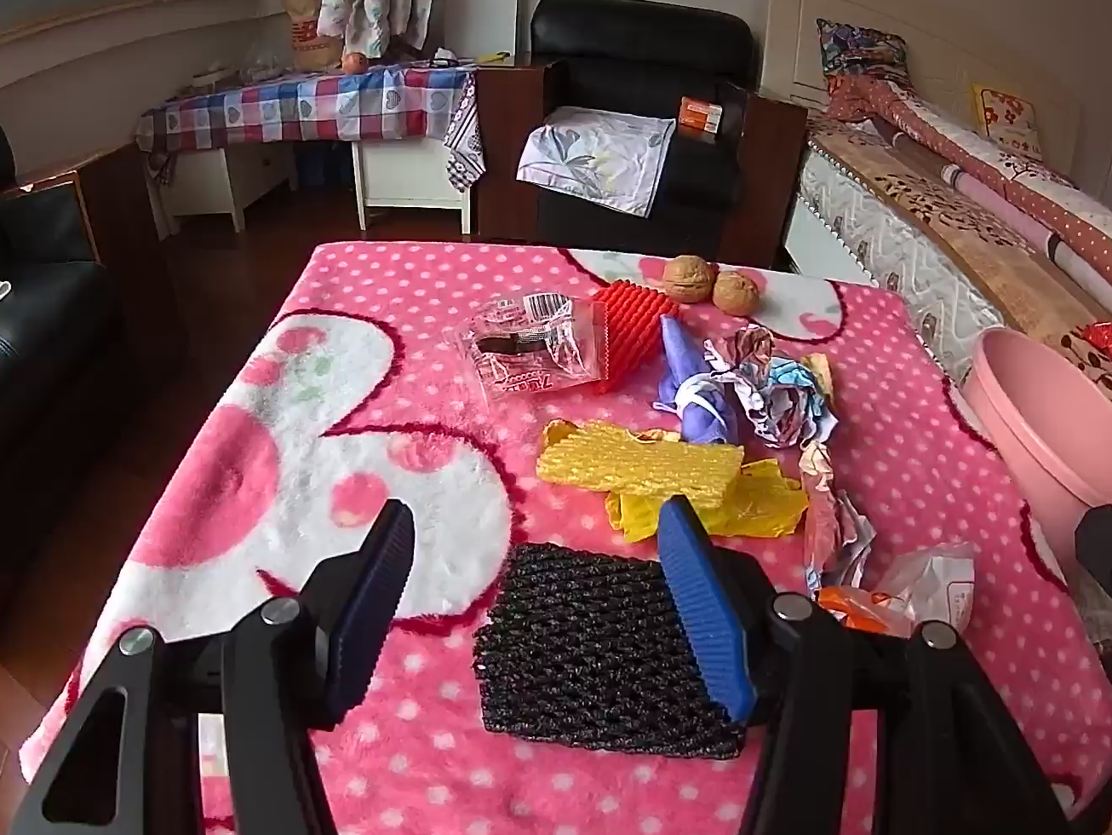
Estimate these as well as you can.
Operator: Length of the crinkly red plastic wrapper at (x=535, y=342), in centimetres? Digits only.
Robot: 8.0
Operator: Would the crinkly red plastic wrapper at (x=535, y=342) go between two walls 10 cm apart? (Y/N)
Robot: Y.
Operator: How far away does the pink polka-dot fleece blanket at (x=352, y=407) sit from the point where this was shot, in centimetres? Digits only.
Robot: 28.1
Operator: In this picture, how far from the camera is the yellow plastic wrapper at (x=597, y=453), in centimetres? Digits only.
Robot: 21.6
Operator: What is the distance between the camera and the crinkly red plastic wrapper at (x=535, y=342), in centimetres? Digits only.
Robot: 29.0
